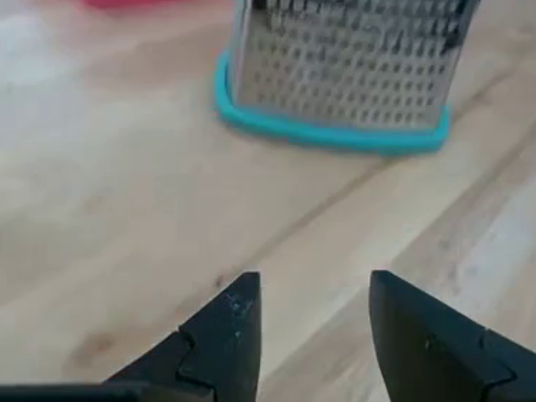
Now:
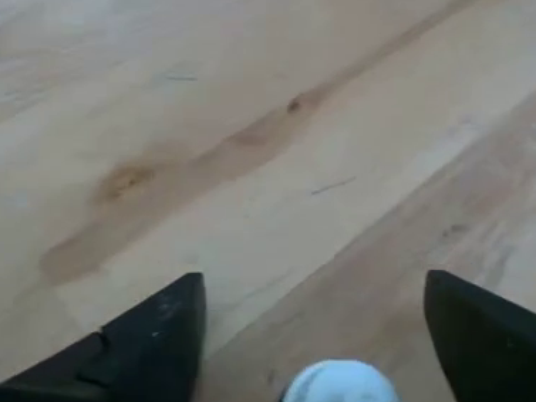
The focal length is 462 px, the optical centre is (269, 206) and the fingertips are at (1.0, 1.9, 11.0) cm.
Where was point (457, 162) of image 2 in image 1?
[337, 318]
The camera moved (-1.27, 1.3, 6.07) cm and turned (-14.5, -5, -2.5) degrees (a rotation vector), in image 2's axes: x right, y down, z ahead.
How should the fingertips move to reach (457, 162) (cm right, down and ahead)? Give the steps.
In image 1: (337, 318)
Lens distortion: small
With the camera's turn undone = (337, 318) rotated by (14.5, 5, 2.5) degrees = (374, 203)
Disparity in x = 374 - 457 = -83 px
Pixels from centre = 374 - 269 = 105 px
Depth = (focal length × move right - pixels from centre × move ahead) / disparity = (462 × (-1.27) - 105 × 6.07) / (-83) = (-586.74 - 637.35) / (-83) = -1224.09 / (-83) = 14.7 cm
Right of the camera = (x - centre x) × depth / focal length = (457 - 269) × 14.7 / 462 = 6.0 cm
Down from the camera = (y - centre y) × depth / focal length = (162 - 206) × 14.7 / 462 = -1.4 cm
From the fingertips = (right, down, depth) - fingertips = (6.0, -1.4, 14.7) - (1.0, 1.9, 11.0) = (5.0, -3.3, 3.7) cm
Would the fingertips close on that exact spot? no
